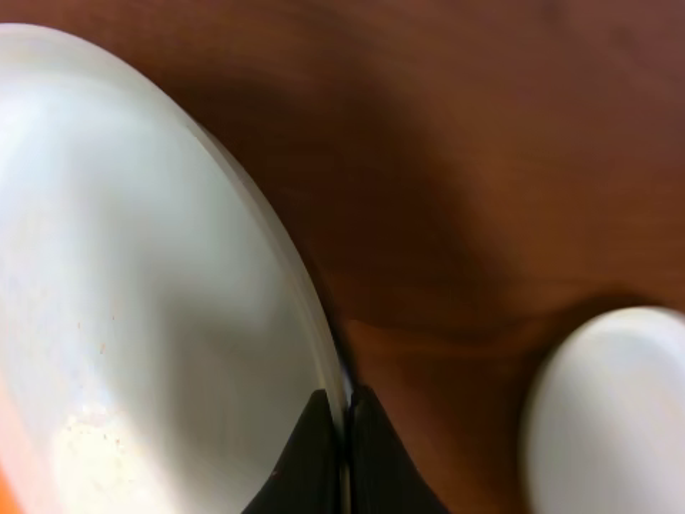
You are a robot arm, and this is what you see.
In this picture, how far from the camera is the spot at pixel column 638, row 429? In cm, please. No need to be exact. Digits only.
31
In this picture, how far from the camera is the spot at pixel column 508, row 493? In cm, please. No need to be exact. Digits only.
28
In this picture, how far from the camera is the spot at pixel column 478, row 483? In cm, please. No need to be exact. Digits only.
27
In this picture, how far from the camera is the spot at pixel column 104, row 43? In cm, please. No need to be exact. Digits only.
24
